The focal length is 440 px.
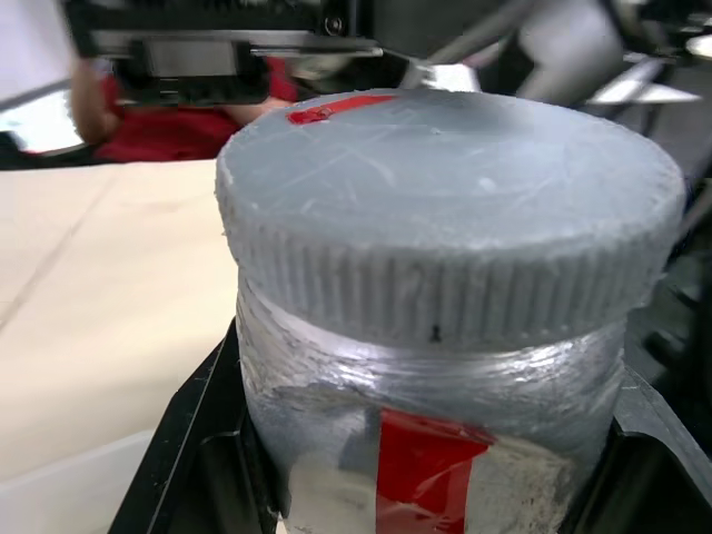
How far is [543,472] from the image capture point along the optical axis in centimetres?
5.7

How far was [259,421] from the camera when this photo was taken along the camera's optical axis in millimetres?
62

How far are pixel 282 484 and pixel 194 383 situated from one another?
0.020m

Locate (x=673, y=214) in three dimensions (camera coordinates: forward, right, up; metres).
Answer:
(0.055, 0.041, 0.007)

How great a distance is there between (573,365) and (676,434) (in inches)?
0.82

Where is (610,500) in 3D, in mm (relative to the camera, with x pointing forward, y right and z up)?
(64, 37, -34)

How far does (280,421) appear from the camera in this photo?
6.0 cm

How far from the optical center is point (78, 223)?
1.444ft

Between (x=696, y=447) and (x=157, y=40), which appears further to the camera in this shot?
(x=157, y=40)

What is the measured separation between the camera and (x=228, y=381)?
0.222ft

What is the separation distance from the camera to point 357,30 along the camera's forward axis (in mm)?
84

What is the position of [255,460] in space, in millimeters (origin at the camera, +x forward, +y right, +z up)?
(63, -14, -28)

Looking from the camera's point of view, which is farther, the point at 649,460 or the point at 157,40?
the point at 157,40

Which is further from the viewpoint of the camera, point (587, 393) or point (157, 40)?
point (157, 40)

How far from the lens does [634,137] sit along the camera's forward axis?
0.064m

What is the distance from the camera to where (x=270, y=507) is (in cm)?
6.7

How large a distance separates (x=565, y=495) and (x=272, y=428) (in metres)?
0.042

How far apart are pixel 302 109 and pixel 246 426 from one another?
0.157ft

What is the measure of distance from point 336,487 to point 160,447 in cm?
2.4

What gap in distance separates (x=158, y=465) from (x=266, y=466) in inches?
0.61

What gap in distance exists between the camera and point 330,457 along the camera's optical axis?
5.8 centimetres
